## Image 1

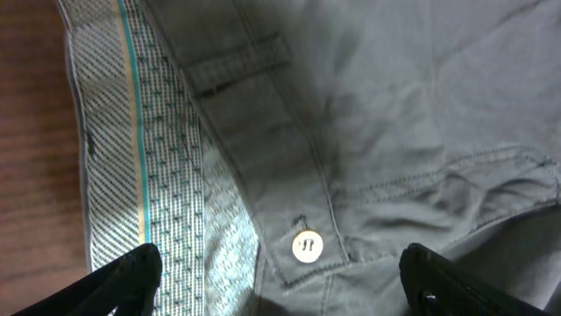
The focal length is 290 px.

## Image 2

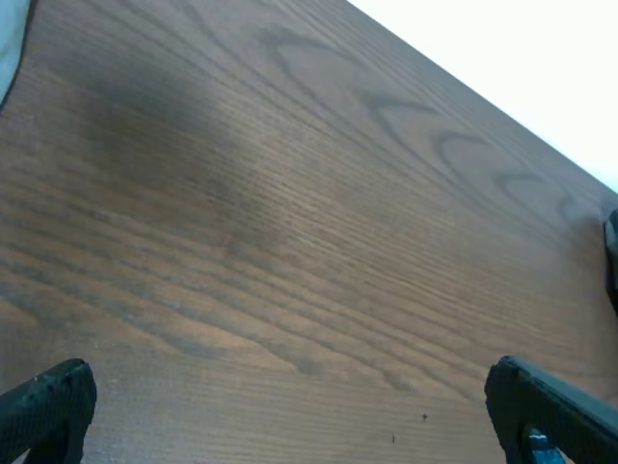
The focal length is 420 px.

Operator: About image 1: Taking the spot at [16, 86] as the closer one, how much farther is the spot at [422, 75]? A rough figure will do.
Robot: The spot at [422, 75] is 64 millimetres farther back.
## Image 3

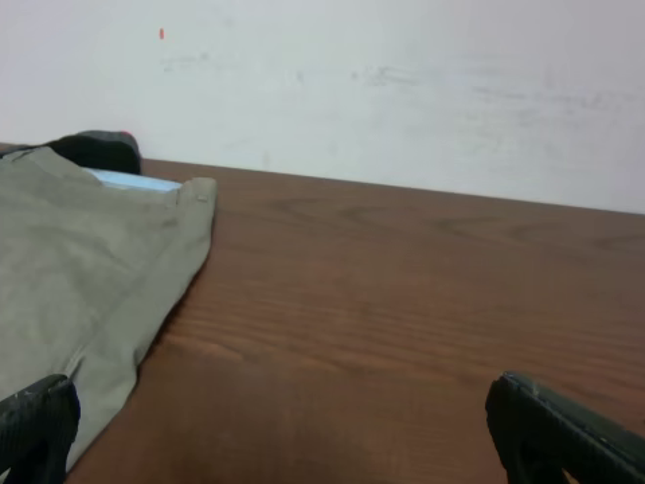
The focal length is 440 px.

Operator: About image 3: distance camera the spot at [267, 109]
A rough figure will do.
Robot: The spot at [267, 109] sits about 575 millimetres away.
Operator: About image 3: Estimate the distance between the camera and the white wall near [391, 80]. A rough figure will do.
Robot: About 560 millimetres.
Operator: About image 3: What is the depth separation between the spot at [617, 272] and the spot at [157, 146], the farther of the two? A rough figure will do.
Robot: 87 millimetres, approximately.
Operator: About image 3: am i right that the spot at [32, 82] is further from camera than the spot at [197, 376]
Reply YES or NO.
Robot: YES
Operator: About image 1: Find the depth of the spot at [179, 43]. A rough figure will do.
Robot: Maybe 123 millimetres.
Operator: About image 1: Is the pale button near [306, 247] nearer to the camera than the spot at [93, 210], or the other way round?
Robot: That's the spot at [93, 210].
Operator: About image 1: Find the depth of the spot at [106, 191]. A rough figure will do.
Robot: 119 millimetres from the camera.
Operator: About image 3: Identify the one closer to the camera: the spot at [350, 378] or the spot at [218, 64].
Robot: That would be the spot at [350, 378].
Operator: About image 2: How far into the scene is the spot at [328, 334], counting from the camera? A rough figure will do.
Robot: Estimated at 314 millimetres.
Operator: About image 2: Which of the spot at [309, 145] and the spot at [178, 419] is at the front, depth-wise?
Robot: The spot at [178, 419].
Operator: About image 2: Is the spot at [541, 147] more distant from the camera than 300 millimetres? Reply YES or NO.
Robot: YES
